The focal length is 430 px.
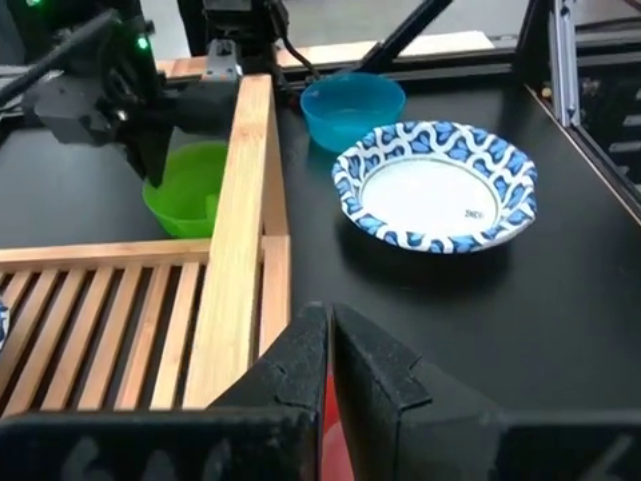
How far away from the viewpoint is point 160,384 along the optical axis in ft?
1.011

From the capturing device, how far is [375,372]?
0.069 m

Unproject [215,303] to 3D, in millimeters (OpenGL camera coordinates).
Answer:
(-38, -23, -154)

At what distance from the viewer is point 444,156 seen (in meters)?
0.474

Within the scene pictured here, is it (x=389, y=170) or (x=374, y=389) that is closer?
(x=374, y=389)

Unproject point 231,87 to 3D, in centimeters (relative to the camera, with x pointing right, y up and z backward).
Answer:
(-7.7, 13.1, -36.8)

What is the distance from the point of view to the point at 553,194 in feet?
1.470

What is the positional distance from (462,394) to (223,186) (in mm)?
161

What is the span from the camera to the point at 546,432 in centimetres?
3.6

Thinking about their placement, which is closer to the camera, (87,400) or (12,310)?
(87,400)

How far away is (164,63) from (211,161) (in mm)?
335

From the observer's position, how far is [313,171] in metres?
0.487

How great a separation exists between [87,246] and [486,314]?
0.356 metres

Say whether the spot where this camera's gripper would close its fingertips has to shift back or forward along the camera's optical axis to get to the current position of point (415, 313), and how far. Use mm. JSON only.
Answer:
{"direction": "forward", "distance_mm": 245}

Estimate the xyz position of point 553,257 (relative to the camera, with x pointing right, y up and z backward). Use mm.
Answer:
(202, -15, -392)

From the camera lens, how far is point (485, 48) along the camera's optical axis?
65.1 centimetres

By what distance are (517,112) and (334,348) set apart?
554 mm

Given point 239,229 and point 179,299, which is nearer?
point 239,229

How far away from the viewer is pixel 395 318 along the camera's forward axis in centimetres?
35.1

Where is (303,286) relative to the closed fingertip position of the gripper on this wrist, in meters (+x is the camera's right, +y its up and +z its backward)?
(-0.017, -0.020, -0.266)

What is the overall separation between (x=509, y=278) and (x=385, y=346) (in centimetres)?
33.2

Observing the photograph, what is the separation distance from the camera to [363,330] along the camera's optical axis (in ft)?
0.287

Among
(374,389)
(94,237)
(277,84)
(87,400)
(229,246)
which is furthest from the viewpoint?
(277,84)

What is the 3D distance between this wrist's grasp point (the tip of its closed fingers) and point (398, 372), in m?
0.042

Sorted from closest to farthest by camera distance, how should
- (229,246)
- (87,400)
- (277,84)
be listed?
(229,246) < (87,400) < (277,84)

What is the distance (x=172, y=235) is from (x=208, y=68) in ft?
1.116

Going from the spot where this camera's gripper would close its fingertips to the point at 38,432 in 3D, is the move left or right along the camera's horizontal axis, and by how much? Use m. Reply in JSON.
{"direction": "left", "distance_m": 0.025}
